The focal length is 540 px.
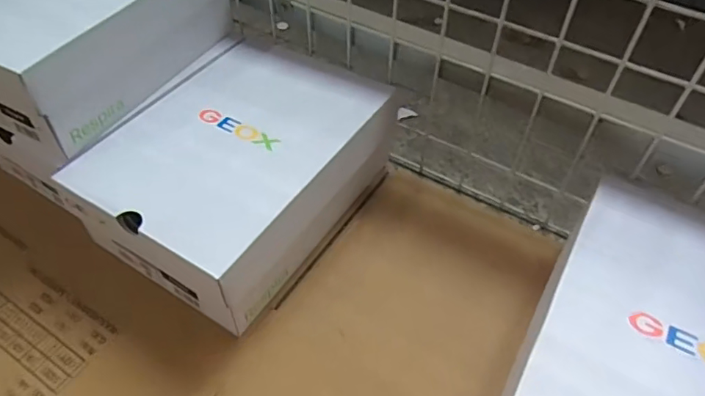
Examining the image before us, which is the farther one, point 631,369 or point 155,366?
point 155,366

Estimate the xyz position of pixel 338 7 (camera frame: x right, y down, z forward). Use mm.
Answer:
(-17, -222, 626)

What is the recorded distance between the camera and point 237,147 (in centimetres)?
58.2

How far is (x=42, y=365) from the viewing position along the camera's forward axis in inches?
21.42

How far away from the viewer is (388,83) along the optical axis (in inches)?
25.66

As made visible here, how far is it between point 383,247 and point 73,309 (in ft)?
1.14

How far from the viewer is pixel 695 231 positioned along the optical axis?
19.88 inches

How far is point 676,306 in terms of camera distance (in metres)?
0.46

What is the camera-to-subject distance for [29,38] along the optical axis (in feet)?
1.71

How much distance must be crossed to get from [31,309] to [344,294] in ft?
1.12

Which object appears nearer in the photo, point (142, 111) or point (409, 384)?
point (409, 384)

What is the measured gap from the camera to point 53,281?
1.999 feet

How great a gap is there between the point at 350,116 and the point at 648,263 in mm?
330

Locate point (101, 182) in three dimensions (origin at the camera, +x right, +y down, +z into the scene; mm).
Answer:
(-256, -16, 548)

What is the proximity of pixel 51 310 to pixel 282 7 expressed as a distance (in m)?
0.44

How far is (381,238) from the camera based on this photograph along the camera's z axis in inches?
24.75

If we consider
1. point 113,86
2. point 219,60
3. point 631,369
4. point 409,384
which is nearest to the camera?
point 631,369

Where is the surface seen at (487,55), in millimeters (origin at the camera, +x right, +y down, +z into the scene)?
(139, -147, 553)

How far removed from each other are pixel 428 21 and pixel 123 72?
1.103 feet

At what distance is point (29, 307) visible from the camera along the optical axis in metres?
0.59

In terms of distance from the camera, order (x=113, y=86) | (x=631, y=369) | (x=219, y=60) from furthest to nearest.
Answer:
(x=219, y=60) → (x=113, y=86) → (x=631, y=369)

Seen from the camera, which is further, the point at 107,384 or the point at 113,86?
the point at 113,86

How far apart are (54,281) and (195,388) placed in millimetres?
221
